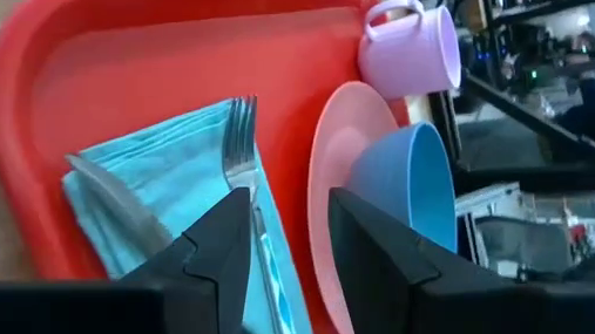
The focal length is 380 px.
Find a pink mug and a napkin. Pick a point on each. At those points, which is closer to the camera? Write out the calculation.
Pink mug: at (410, 54), depth: about 37.9 cm
Napkin: at (164, 157), depth: about 20.1 cm
Compare the depths: 20.1 < 37.9
Closer: napkin
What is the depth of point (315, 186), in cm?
31.4
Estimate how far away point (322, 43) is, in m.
0.364
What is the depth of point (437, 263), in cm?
6.3
